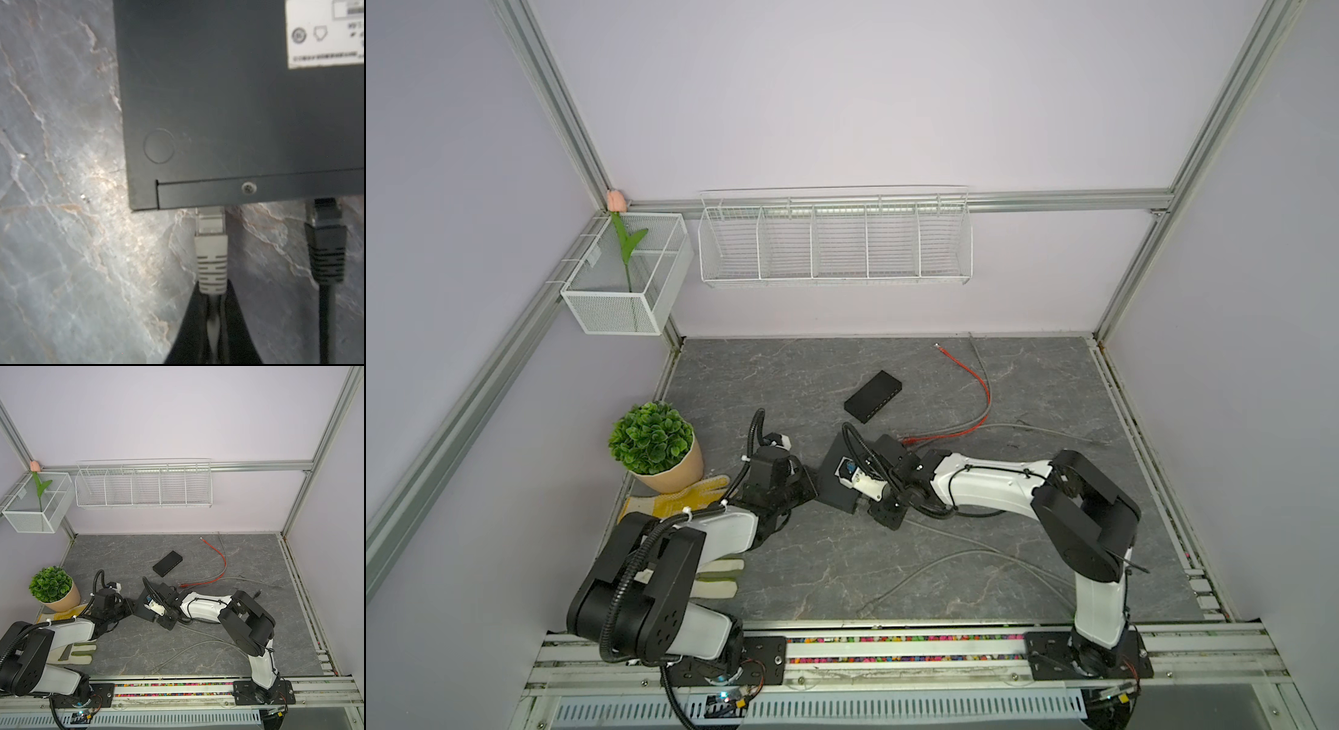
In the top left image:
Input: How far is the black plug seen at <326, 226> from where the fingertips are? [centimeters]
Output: 5.7cm from the fingertips.
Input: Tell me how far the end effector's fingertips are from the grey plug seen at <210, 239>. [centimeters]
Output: Estimated at 3.1cm.
